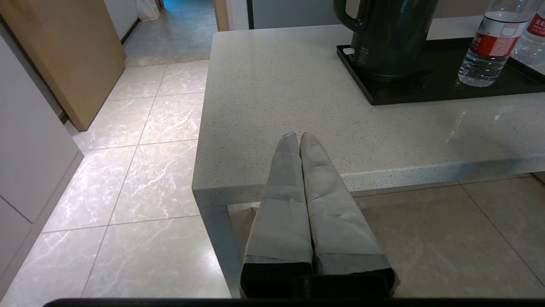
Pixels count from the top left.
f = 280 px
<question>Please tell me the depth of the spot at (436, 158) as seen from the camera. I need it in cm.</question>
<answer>39.1</answer>
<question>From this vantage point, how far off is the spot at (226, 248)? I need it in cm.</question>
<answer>47.0</answer>
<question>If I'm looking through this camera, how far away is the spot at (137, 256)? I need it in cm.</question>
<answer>120.0</answer>
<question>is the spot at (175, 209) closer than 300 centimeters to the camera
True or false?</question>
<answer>True.</answer>
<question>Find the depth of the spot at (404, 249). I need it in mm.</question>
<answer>1185</answer>
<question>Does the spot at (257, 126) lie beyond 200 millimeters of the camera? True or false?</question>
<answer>True.</answer>
